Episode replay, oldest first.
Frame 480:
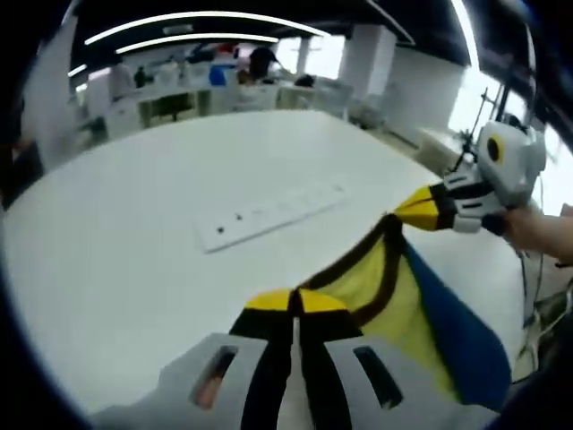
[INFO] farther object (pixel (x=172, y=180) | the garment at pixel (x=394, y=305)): pixel (x=172, y=180)
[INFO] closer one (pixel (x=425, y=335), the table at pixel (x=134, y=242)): pixel (x=425, y=335)
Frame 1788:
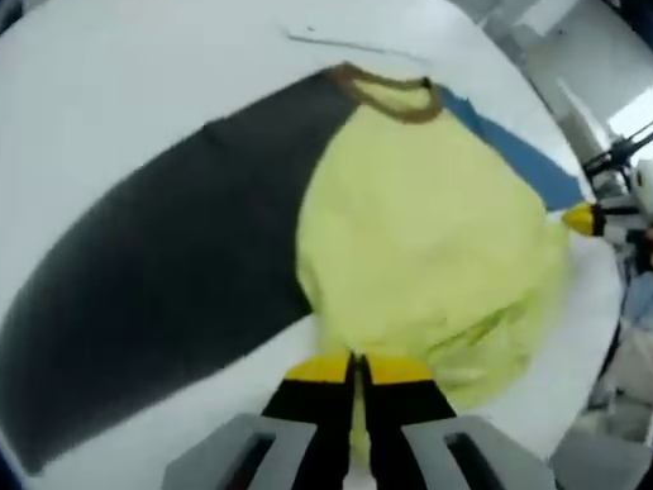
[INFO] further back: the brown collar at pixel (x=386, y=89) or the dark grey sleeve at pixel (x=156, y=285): brown collar
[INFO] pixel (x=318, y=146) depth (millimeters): 189
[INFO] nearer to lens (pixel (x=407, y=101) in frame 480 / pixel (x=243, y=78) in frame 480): pixel (x=243, y=78) in frame 480
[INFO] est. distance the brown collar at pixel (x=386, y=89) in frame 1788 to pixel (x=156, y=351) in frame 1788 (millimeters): 291
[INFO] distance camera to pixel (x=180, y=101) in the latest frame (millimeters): 169
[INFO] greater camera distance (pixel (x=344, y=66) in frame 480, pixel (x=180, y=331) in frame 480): pixel (x=344, y=66) in frame 480
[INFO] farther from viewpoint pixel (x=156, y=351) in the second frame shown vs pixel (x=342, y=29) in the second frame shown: pixel (x=342, y=29) in the second frame shown
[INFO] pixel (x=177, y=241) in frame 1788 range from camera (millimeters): 139
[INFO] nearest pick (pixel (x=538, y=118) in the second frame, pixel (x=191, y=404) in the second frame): pixel (x=191, y=404) in the second frame
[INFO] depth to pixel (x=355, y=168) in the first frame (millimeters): 443
